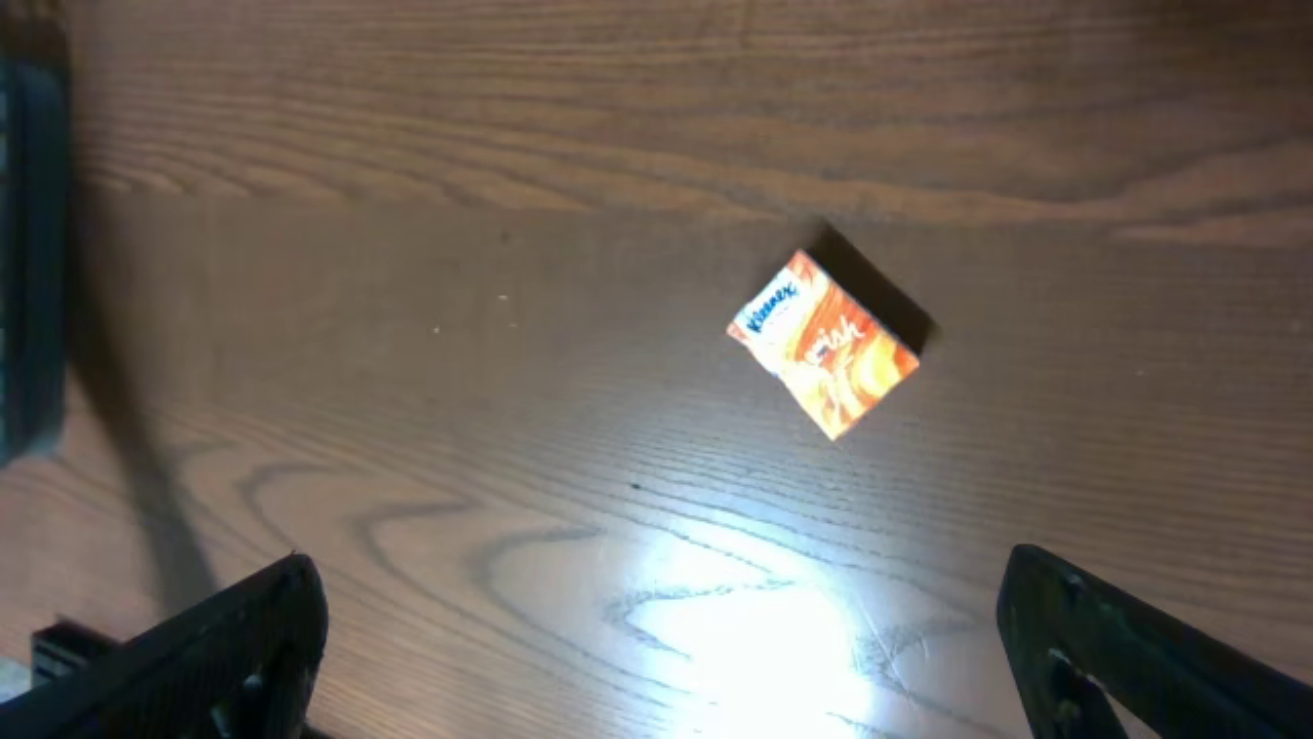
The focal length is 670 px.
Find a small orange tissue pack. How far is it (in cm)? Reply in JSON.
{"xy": [809, 331], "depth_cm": 29.5}
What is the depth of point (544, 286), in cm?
38.2
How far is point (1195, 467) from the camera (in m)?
0.273
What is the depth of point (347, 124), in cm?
42.7
